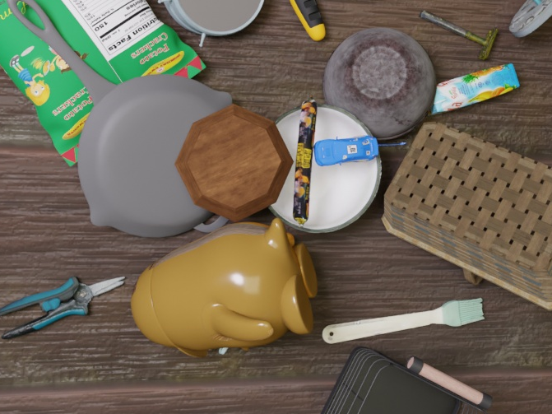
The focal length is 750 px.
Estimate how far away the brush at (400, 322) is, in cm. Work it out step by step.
Edges: (322, 336), (483, 308)
Real size across the view ~ 21.0 cm
Size in pixels = sqrt((483 - 322)**2 + (336 - 308)**2) = 163 px
Distance = focal length * real size / size in pixels = 750 * 21.0 / 163 = 96.6 cm
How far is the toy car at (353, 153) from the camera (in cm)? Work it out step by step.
Edges: (313, 153), (406, 144)
Real size across the view ~ 10.7 cm
Size in pixels = sqrt((406 - 313)**2 + (153 - 144)**2) = 93 px
Distance = focal length * real size / size in pixels = 750 * 10.7 / 93 = 86.3 cm
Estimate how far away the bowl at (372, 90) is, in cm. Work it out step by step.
Edges: (335, 49), (427, 113)
Real size across the view ~ 13.9 cm
Size in pixels = sqrt((427 - 335)**2 + (113 - 49)**2) = 112 px
Distance = focal length * real size / size in pixels = 750 * 13.9 / 112 = 93.1 cm
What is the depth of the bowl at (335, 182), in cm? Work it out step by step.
Edges: (323, 105), (323, 233)
Real size across the view ~ 15.7 cm
Size in pixels = 233 - 105 = 128 px
Distance = focal length * real size / size in pixels = 750 * 15.7 / 128 = 92.0 cm
